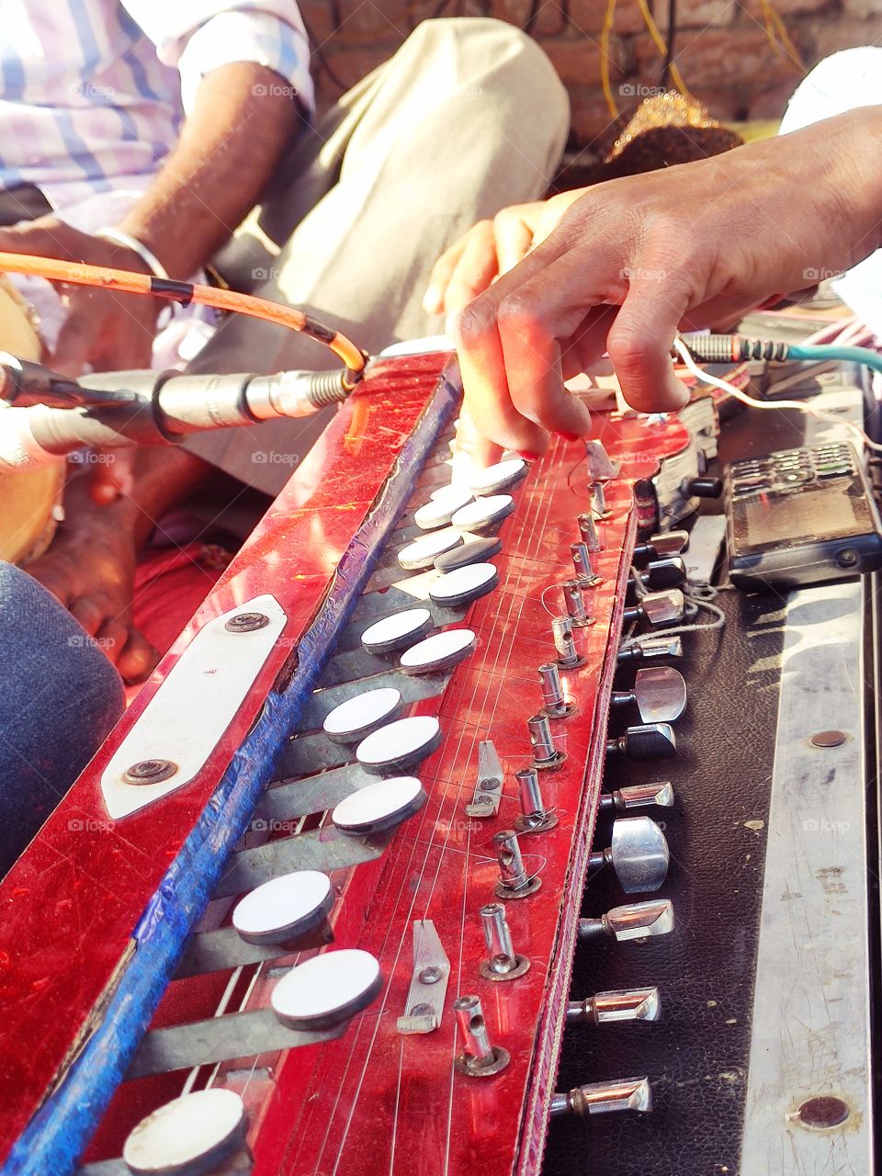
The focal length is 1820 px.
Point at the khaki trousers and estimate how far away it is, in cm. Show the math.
Position in the image: (385, 212)
Edges: (197, 452), (519, 32)
Size in the image = √((519 - 197)² + (452 - 32)²) = 529 px
Real size ≈ 42.0 cm
Depth = focal length · real size / size in the image = 1820 · 42.0 / 529 = 144.5 cm
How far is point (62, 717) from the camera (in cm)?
89.8
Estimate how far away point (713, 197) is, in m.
0.92
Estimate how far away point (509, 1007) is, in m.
0.77
